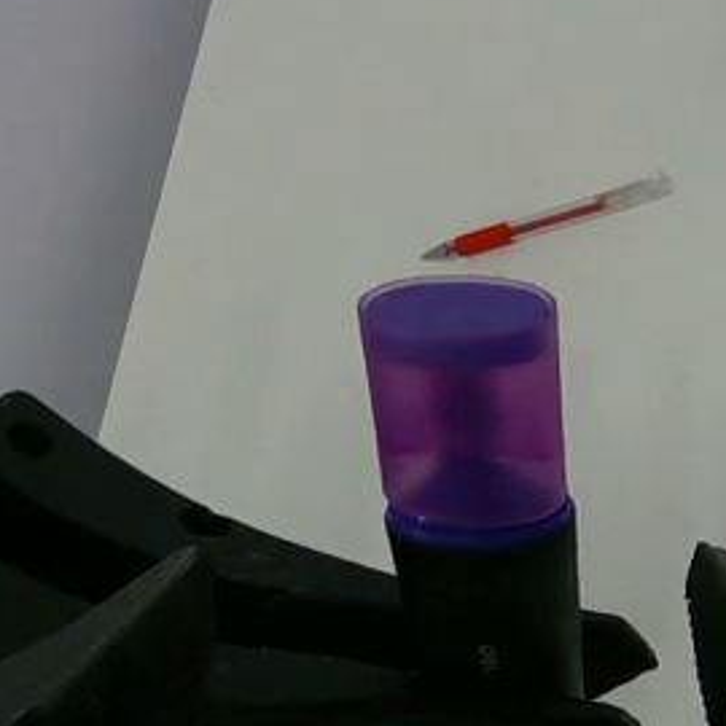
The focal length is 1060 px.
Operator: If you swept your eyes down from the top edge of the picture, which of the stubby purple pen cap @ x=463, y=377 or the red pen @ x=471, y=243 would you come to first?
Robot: The red pen
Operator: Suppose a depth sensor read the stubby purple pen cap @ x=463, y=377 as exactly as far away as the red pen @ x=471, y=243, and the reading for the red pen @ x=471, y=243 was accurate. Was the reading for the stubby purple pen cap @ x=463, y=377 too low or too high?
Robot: Too high
